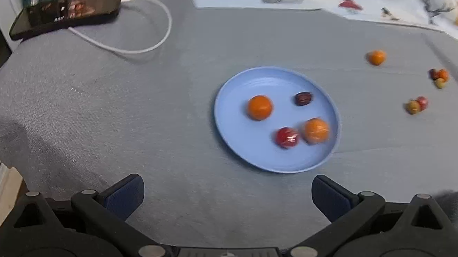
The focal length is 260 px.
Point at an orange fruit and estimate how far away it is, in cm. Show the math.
Pixel: (259, 107)
Opposite edges: (247, 107), (272, 107)
Apparent span = 272 - 247 = 25 px
Actual span ≈ 3.8 cm
Depth = focal length × actual span / apparent span = 260 × 3.8 / 25 = 39.5 cm
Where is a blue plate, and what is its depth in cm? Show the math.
Pixel: (249, 139)
Opposite edges: (224, 84), (329, 154)
Apparent span = √((329 - 224)² + (154 - 84)²) = 126 px
Actual span ≈ 19.7 cm
Depth = focal length × actual span / apparent span = 260 × 19.7 / 126 = 40.7 cm
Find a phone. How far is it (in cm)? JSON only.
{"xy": [93, 7], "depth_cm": 28.2}
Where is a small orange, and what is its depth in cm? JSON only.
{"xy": [377, 57], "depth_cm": 50.7}
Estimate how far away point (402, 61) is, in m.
0.537
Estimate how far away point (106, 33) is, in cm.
28.5
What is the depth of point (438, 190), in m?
0.342
